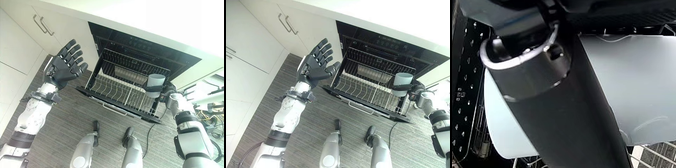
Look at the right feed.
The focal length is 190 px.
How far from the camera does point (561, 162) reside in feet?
0.241

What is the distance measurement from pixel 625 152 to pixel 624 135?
1.6 cm

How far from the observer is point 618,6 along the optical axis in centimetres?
5.2

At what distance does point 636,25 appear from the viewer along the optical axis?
8.5 centimetres

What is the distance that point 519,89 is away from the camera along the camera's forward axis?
59 mm

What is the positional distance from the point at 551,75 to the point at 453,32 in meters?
0.183

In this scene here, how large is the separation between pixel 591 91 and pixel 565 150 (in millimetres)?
23

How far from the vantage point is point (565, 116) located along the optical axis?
2.50 inches

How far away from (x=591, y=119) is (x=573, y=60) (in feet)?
0.072

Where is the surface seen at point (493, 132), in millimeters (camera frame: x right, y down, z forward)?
(-38, 27, 115)

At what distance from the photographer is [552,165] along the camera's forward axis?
7.7 cm

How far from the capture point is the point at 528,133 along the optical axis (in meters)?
0.070

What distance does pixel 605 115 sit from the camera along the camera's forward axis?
71mm

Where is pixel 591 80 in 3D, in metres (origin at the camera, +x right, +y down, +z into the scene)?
(0.010, -0.001, 0.066)

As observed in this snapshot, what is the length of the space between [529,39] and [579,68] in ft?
0.057

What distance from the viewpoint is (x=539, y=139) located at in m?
0.069

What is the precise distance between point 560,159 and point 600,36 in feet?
0.232

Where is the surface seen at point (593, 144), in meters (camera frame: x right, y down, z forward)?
(0.011, 0.022, 0.071)
